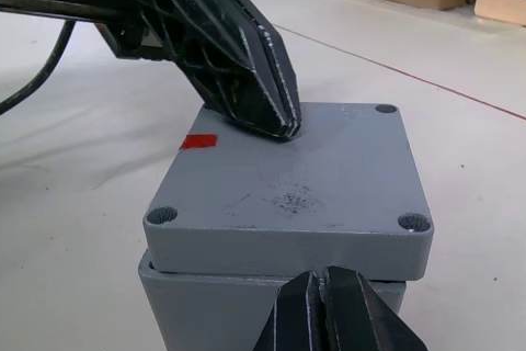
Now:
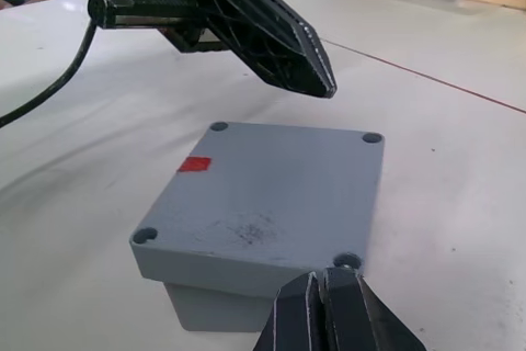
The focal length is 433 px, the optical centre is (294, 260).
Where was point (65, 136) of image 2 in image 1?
[41, 136]
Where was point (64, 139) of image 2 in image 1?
[40, 139]
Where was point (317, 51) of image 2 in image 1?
moved
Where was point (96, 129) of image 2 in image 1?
[78, 130]
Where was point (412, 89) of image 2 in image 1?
[432, 101]
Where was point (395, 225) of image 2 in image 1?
hidden
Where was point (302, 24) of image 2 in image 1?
moved
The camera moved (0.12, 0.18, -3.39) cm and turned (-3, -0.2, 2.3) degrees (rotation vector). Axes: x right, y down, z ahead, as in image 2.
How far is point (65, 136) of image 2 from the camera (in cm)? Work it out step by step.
Match in image 1: (41, 136)
Lens distortion: small
Without the rotation = (41, 136) rotated by (3, 0.2, -2.3) degrees = (34, 122)
Disparity in x = 34 - 65 = -31 px
Pixels from centre = 34 - 294 = -260 px
Depth = (focal length * move right - pixels from centre * move ahead) / disparity = (433 * 0.12 - (-260) * (-3.39)) / (-31) = (51.96 - 881.4) / (-31) = -829.44 / (-31) = 26.8 cm
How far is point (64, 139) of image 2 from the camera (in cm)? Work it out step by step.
Match in image 1: (40, 139)
Lens distortion: too large to triangulate
Depth by eye ≈ 26.3 cm
